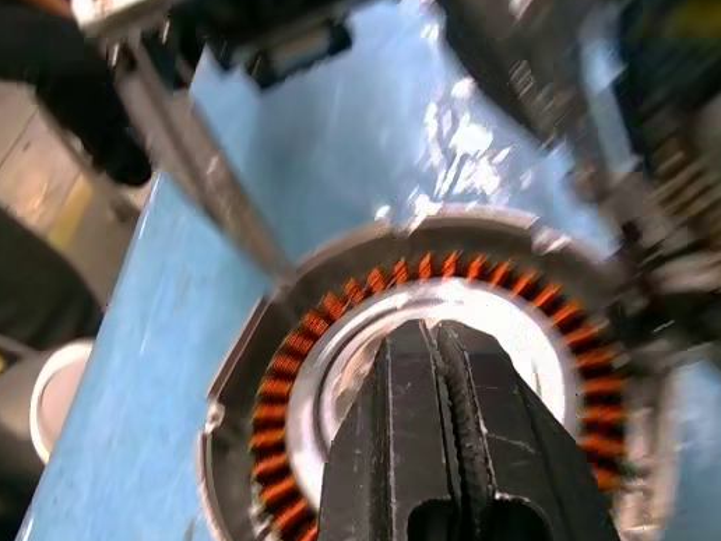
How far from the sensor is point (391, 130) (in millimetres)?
217

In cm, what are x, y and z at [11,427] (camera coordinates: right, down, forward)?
(-18.9, 8.5, 29.6)

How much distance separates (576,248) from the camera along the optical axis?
0.376ft

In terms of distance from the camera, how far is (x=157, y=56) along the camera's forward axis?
14.1 centimetres

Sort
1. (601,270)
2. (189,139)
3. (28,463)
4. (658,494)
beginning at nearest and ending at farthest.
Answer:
(658,494) → (601,270) → (189,139) → (28,463)

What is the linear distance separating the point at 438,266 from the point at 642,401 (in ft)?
0.163

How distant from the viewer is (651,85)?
0.266ft

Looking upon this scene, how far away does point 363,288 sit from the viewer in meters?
0.125

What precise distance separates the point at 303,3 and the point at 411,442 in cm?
12.6

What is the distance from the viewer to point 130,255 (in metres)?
0.218

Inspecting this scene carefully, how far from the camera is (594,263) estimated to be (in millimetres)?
112

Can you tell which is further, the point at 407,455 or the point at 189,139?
the point at 189,139

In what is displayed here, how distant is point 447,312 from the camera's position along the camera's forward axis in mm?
117

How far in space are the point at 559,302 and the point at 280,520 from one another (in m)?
0.070

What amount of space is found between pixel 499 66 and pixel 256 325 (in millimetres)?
86

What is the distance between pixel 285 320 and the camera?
12.5 cm

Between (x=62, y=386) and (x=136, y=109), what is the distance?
225 mm

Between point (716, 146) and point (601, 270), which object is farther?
point (601, 270)

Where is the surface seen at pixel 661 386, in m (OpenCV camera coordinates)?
(0.053, 0.020, 0.095)

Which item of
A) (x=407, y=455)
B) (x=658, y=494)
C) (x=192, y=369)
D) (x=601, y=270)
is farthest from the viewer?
(x=192, y=369)

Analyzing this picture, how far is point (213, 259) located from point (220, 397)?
95mm

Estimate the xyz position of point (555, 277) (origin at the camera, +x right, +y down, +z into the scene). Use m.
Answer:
(0.041, 0.002, 0.116)
